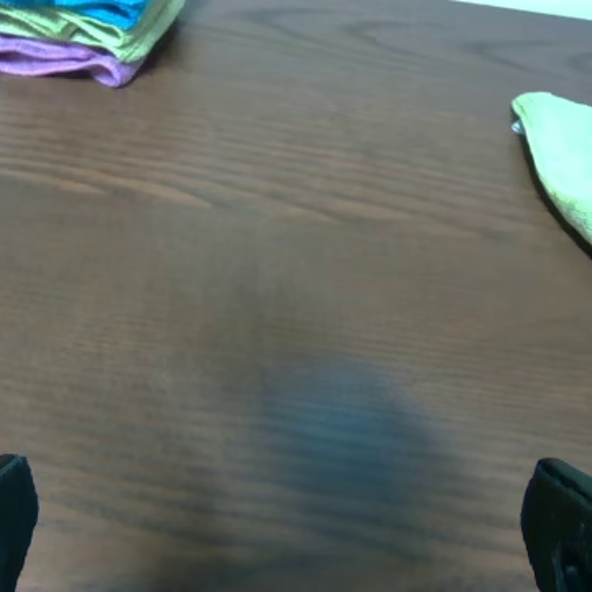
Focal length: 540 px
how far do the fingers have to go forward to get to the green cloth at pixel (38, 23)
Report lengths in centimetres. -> Along the gripper's pointing direction, the green cloth at pixel (38, 23) lies ahead of the fingertips by 31.2 cm.
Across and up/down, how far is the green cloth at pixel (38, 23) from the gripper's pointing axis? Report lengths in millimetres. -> To line the gripper up with the green cloth at pixel (38, 23) in its own frame, it should move 153 mm to the left and 80 mm up.
